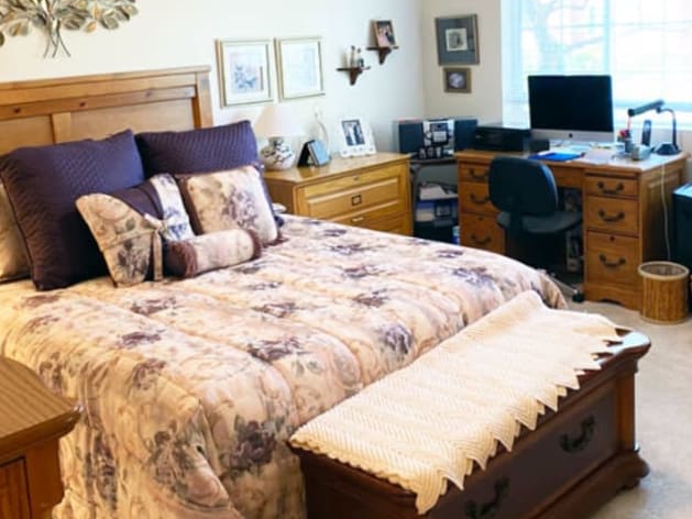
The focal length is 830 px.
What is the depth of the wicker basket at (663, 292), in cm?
402.3
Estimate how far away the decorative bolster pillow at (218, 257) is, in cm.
307.8
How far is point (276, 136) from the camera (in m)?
4.324
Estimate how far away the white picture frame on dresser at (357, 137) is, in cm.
495.3
